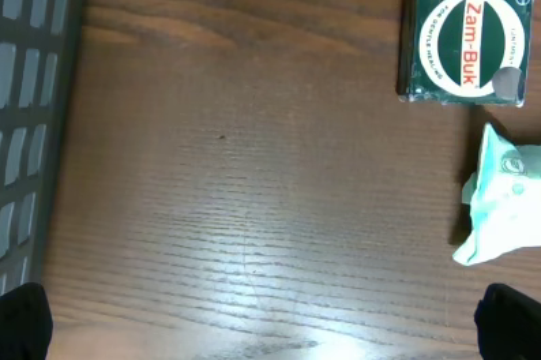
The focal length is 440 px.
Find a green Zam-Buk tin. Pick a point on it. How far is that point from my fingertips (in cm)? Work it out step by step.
Where the fingertips would meet: at (255, 310), depth ≈ 9.5 cm
Green Zam-Buk tin: at (466, 29), depth ≈ 23.3 cm
Ahead = object depth - fingertip depth = 23.3 - 9.5 = 13.8 cm
Right of the fingertips ≈ 11.0 cm
Down from the fingertips ≈ -9.9 cm
Straight-line distance = √(ahead² + right² + down²) = √(13.8² + 11.0² + (-9.9)²) = 20.2 cm
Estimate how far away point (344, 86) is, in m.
0.263
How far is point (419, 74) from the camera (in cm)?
23.6
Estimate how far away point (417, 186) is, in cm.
26.6
